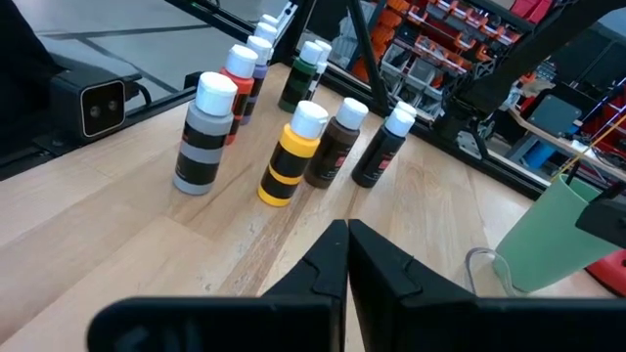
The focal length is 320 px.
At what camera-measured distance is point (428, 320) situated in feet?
0.151

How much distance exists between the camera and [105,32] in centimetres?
218.6

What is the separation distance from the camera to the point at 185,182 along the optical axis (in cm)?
25.9

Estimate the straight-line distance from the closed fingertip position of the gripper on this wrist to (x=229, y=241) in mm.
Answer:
161

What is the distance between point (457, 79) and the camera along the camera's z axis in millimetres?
585

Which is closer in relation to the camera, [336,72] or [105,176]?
[105,176]

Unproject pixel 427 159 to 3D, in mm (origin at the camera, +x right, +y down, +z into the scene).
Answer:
(196, -30, 549)

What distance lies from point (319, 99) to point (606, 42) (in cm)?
445.2

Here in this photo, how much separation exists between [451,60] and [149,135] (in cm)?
216.1

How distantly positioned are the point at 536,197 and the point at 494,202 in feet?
0.488

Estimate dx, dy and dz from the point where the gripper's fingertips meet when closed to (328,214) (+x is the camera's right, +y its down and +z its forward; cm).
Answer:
(0.4, 1.9, 21.5)

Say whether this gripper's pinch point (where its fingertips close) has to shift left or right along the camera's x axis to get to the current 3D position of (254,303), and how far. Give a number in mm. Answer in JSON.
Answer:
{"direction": "left", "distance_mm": 17}

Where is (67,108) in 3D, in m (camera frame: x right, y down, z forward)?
(-0.185, -0.052, 0.236)

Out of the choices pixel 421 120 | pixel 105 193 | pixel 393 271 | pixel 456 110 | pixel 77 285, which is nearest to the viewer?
pixel 393 271

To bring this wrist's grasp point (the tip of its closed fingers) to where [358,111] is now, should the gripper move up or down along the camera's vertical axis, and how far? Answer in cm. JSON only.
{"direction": "up", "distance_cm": 8.1}

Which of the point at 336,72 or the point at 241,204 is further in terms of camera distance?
the point at 336,72

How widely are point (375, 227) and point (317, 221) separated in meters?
0.069

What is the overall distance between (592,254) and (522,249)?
58 millimetres

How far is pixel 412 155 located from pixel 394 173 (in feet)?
0.322

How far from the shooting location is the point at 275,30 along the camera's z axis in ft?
1.329

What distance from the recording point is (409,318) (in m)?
0.053

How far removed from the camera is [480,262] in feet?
1.218

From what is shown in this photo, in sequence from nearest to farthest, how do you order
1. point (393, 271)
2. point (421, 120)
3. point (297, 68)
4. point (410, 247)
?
point (393, 271)
point (410, 247)
point (297, 68)
point (421, 120)

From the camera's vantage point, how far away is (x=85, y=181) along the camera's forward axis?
0.235 meters

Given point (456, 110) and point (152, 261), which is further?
point (456, 110)

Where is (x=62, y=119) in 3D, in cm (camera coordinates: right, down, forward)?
(-19.5, -4.5, 24.3)

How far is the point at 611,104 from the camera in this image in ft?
10.862
